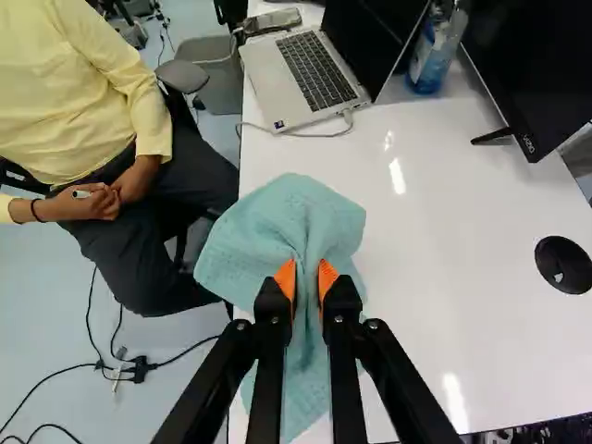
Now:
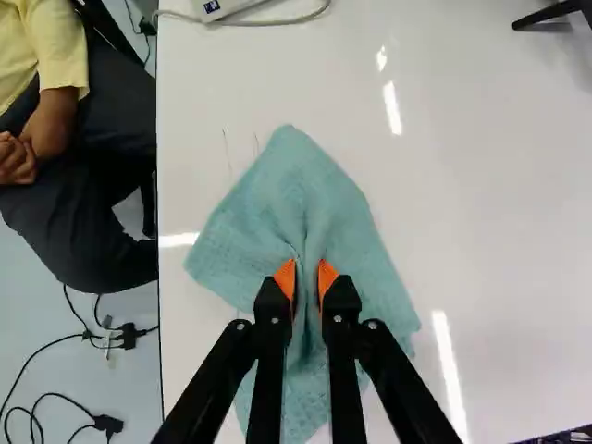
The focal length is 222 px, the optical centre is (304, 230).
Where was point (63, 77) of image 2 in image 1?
[154, 148]
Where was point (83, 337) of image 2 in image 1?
[96, 366]
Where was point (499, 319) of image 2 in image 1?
[468, 335]
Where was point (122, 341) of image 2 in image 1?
[133, 374]
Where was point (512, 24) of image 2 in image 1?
[471, 141]
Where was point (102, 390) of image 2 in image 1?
[102, 426]
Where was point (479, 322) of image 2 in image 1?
[455, 336]
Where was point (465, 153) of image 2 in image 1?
[440, 222]
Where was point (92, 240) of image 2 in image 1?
[152, 270]
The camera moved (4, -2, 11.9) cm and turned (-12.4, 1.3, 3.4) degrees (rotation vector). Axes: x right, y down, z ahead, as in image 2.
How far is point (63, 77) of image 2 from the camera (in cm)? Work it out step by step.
Same point in image 1: (154, 148)
Lens distortion: too large to triangulate
Depth by eye ≈ 42.6 cm
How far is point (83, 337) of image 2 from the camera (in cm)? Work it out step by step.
Same point in image 1: (96, 366)
Lens distortion: too large to triangulate
Depth by eye ≈ 99.9 cm
